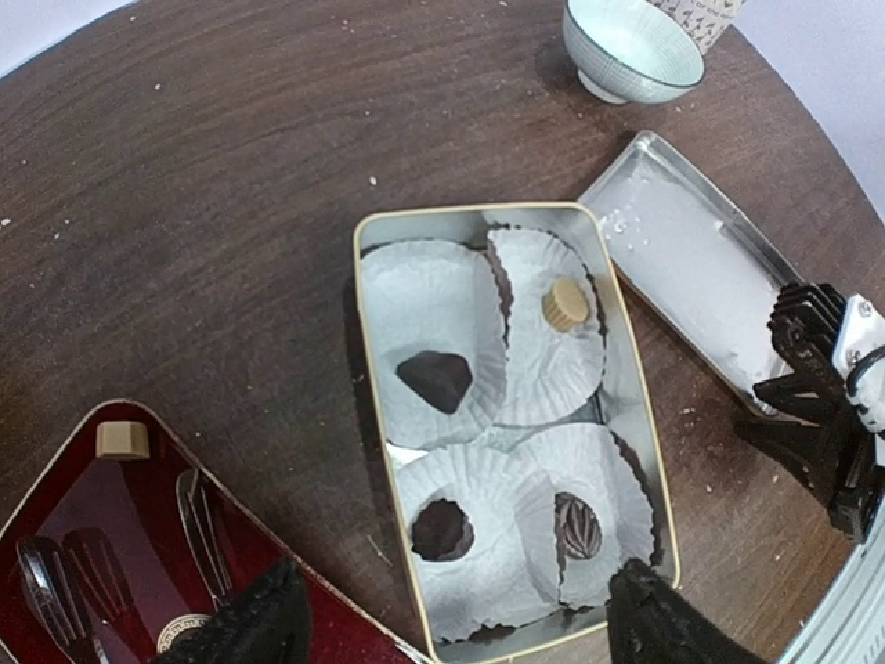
Say whether the red lacquer tray near x=125, y=498 is less than 9 centimetres from the pincer tips. Reply YES or NO. NO
Could you tell me how far to the left or right the chocolate near x=437, y=376 is from the fingers (centimeters)? No need to be exact. Say it as you would aloud. left one centimetre
